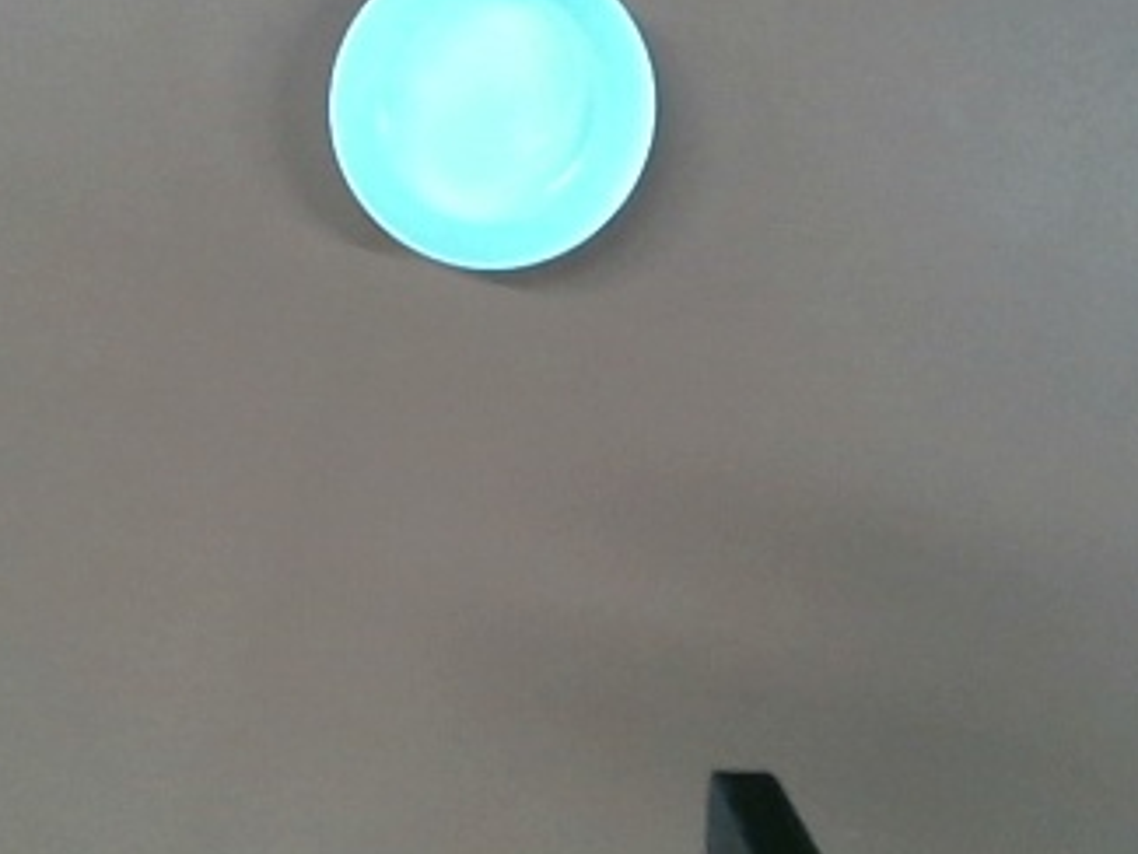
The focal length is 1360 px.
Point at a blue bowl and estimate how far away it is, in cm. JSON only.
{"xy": [495, 103], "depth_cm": 53.7}
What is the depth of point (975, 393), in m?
0.55
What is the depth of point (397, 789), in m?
0.59
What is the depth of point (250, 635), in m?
0.58
